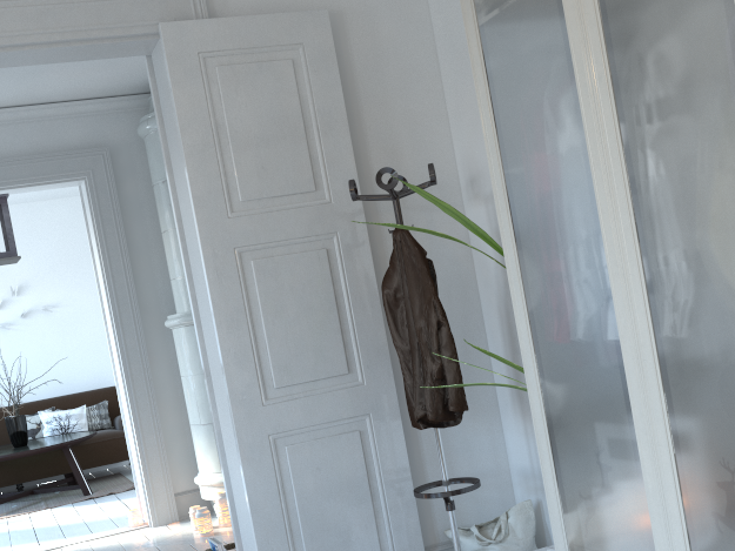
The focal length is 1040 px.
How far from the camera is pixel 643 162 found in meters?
4.39

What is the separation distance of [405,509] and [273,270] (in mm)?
1073

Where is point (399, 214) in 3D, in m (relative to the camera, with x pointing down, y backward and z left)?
(-0.22, -3.88, -0.12)

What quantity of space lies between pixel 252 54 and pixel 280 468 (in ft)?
5.17

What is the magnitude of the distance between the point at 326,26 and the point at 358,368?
133cm

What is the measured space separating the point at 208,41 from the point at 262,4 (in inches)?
12.5

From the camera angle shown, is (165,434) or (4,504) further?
(4,504)

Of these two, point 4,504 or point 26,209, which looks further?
point 26,209

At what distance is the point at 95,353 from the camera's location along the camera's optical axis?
34.7 ft

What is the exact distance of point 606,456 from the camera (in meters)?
4.65

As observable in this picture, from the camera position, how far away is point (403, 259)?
12.4 feet

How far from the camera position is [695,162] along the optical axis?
4160 millimetres

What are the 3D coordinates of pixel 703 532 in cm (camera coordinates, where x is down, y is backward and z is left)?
(100, -402, -130)

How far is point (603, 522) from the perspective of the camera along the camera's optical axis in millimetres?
4636

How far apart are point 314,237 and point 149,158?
294cm

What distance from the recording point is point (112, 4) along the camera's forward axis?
12.8ft

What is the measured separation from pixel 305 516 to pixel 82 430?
6.50 metres

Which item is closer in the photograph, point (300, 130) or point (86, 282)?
point (300, 130)

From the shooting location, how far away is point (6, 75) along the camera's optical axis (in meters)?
5.89

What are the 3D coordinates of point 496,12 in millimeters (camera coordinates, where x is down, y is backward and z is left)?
(-1305, -5321, -641)

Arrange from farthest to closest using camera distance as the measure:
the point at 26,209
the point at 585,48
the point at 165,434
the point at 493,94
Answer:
1. the point at 26,209
2. the point at 165,434
3. the point at 493,94
4. the point at 585,48

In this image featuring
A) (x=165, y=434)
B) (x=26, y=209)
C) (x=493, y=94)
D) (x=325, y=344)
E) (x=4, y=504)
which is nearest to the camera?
(x=325, y=344)

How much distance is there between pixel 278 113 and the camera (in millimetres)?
4029
